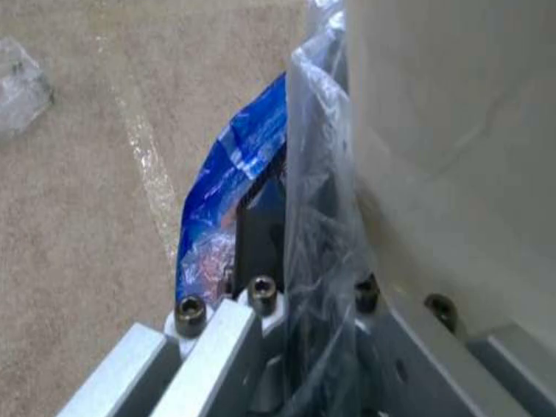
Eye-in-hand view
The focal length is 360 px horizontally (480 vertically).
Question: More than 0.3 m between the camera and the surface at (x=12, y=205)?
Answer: yes

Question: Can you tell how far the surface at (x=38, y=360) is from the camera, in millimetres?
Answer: 398 mm

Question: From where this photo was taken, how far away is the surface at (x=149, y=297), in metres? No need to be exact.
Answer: 0.47 m

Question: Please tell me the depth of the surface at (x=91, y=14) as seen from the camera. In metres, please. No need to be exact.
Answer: 0.65 m

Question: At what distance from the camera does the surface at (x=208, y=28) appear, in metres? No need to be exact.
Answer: 0.73 m

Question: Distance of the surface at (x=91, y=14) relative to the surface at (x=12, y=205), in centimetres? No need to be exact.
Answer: 33 cm

